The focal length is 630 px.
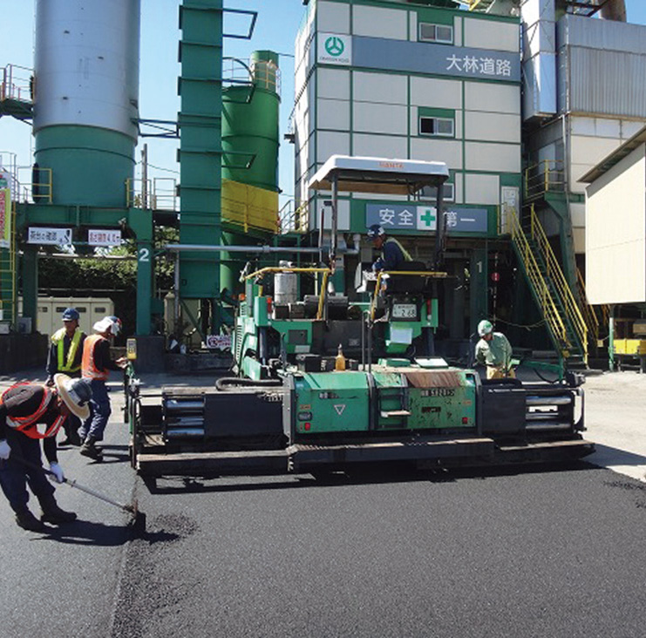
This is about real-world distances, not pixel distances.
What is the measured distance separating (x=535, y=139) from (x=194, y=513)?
20.7m

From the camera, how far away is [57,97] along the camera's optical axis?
59.8 ft

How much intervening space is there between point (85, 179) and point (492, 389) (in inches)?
600

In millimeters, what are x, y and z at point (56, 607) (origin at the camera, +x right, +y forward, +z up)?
(-1486, 3512, -1605)

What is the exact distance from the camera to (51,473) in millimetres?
4629

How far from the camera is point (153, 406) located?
6.63 metres

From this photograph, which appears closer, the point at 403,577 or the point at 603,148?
the point at 403,577

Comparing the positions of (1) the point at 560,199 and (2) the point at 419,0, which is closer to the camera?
(1) the point at 560,199

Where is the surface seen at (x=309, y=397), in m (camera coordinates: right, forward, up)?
(-0.13, 5.87, -0.73)

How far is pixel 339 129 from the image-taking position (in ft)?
66.1

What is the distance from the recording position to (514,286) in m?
22.3

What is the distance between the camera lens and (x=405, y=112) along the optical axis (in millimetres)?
20609

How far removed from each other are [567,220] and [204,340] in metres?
12.0

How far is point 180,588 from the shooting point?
3.71 m

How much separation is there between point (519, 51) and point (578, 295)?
344 inches

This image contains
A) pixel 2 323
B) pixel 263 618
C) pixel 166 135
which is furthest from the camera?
pixel 166 135

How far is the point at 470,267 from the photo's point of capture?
2161 cm

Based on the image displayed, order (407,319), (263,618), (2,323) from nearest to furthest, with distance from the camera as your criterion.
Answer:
(263,618)
(407,319)
(2,323)

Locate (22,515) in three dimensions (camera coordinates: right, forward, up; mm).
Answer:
(-2238, 4691, -1463)

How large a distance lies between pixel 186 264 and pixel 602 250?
11.9 m

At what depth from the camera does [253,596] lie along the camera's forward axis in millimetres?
3621

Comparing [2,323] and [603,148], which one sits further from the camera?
[603,148]

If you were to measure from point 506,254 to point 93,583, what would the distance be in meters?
20.6
